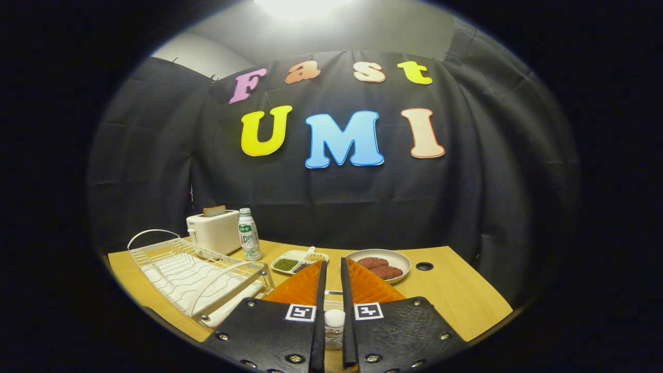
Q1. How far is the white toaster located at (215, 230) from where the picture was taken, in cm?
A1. The depth is 42.6 cm.

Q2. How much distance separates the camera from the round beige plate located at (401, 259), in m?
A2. Depth: 0.455 m.

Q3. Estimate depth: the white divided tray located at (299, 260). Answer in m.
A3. Around 0.466 m.

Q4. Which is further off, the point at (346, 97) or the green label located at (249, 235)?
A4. The farther one is the point at (346, 97).

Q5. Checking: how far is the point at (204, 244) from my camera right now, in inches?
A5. Close to 15.0 in.

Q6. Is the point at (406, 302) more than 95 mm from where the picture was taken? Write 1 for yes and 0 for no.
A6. 0

